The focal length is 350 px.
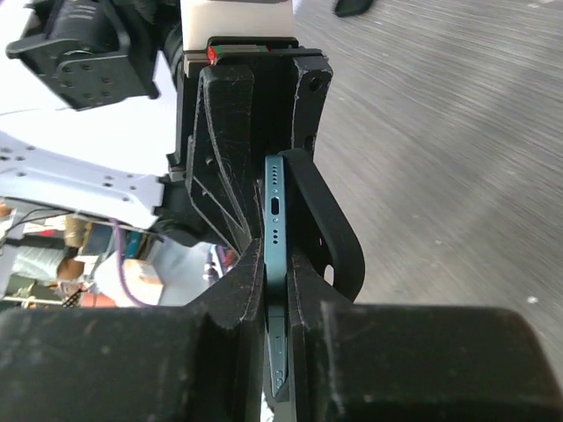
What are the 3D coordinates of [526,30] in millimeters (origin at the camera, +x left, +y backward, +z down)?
(-201, -281, -149)

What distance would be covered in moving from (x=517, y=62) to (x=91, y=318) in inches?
13.82

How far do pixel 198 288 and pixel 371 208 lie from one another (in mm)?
396

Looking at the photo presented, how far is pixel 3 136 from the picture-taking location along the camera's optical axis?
1.220 feet

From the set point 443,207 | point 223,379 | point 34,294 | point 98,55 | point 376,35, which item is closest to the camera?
point 223,379

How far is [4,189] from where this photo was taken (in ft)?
1.232

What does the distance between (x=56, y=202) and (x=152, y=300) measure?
40.2 cm

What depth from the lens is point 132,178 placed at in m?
0.451

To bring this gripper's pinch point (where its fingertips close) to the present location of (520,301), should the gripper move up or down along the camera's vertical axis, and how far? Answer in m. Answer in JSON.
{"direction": "down", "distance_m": 0.046}

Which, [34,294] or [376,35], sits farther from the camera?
[34,294]

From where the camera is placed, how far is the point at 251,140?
18.9 cm

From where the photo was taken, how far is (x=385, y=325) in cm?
3.3

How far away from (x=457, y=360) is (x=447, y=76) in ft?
1.186

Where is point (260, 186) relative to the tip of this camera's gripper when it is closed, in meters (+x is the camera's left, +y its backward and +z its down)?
(0.009, -0.034, -0.031)

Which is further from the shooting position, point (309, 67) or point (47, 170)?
point (47, 170)

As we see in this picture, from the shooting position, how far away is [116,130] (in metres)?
0.682

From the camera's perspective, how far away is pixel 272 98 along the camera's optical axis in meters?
0.182

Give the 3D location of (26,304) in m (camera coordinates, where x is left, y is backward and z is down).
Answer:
(2.667, -3.548, 0.981)

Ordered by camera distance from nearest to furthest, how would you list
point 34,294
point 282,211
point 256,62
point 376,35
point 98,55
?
1. point 282,211
2. point 256,62
3. point 98,55
4. point 376,35
5. point 34,294

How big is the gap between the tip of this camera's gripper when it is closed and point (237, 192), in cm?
4.5

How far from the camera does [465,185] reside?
0.288 metres

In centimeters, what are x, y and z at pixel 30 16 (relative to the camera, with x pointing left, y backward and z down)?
(17.3, -23.4, -13.3)

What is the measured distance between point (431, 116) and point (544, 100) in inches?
3.66

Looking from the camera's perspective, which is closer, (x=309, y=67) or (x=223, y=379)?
(x=223, y=379)

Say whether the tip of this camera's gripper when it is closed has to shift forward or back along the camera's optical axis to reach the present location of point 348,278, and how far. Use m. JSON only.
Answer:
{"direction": "back", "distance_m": 0.019}

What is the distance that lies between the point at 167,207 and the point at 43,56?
25.9 centimetres

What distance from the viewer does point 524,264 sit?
24.0cm
